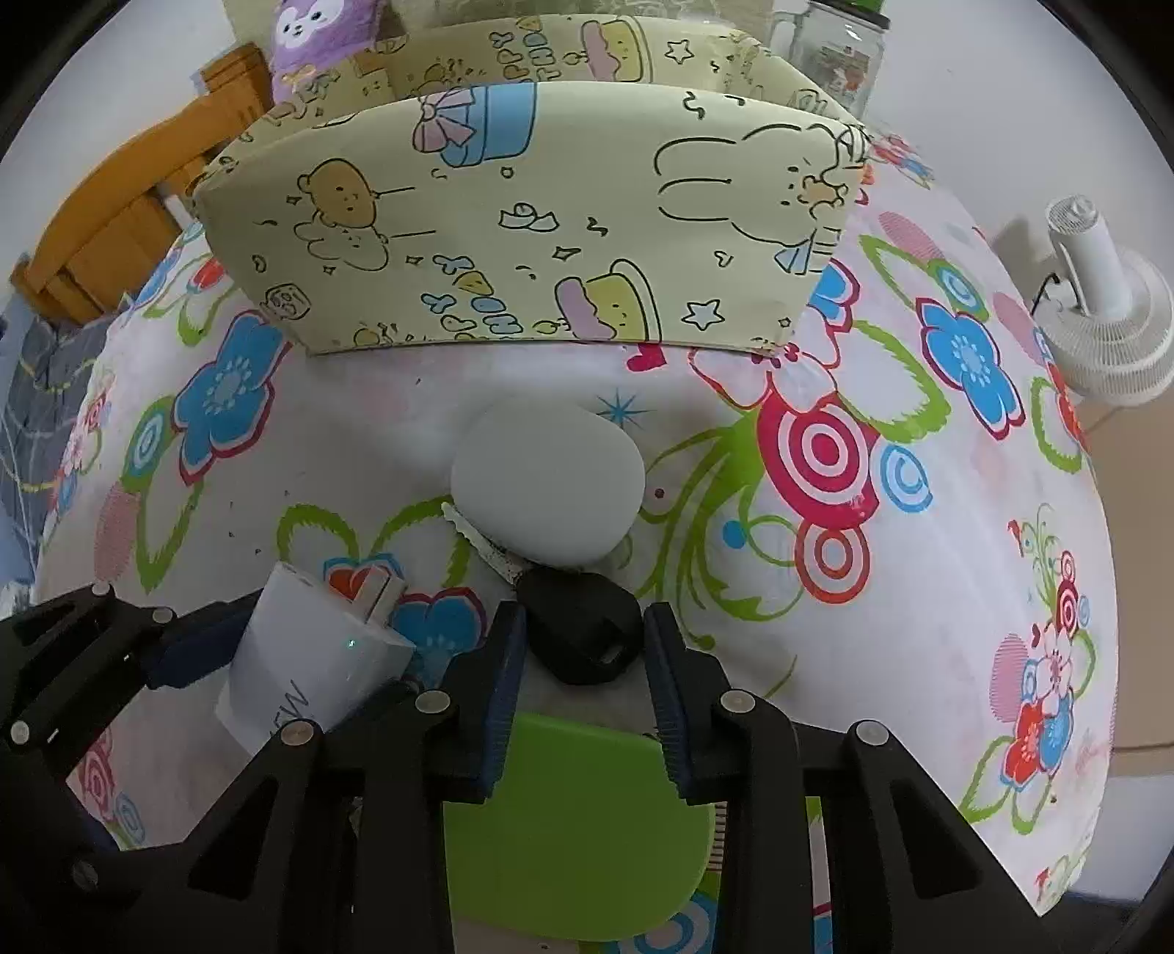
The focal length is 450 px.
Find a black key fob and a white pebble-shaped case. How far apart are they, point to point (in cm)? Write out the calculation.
Black key fob: at (580, 624), depth ≈ 11.8 cm
White pebble-shaped case: at (547, 487), depth ≈ 12.3 cm
Offset across the image ≈ 3.8 cm
Depth offset = 12.3 − 11.8 = 0.5 cm
Distance = √(offset across the image² + depth offset²) = √(3.8² + 0.5²) = 3.8 cm
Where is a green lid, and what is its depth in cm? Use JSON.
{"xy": [580, 823], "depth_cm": 10.0}
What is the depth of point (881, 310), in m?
0.167
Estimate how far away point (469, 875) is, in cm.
9.4
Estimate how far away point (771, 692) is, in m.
0.118
